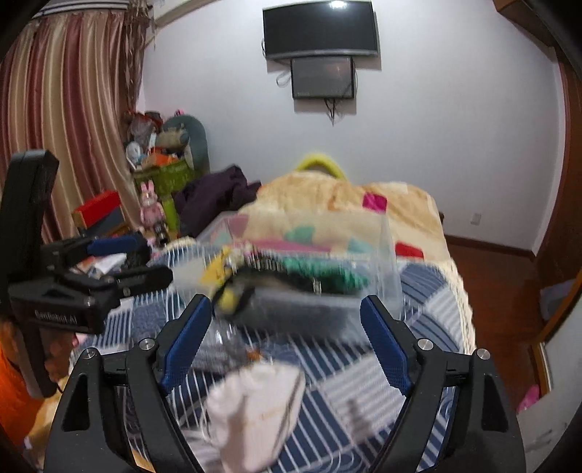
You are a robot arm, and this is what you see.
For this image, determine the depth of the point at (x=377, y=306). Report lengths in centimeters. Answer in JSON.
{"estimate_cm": 9.8}
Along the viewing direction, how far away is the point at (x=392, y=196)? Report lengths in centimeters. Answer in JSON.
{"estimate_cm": 70.0}
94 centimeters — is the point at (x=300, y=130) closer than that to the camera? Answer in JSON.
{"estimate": false}
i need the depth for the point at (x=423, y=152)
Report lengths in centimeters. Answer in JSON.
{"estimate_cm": 118.8}
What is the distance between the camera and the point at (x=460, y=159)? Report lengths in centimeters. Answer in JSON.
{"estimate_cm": 109.8}
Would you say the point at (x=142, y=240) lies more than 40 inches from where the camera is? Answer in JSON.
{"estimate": false}
